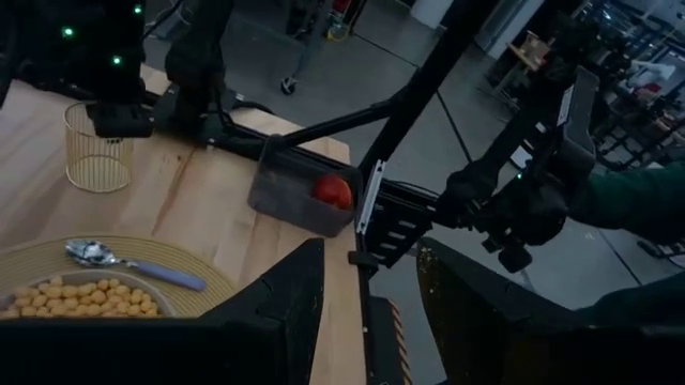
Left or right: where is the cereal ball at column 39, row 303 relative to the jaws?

The answer is left.

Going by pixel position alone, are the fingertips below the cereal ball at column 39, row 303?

No.

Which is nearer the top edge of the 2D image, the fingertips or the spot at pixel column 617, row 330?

The fingertips are closer to the top edge than the spot at pixel column 617, row 330.

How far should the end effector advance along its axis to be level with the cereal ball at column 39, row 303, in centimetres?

16.7 centimetres more.

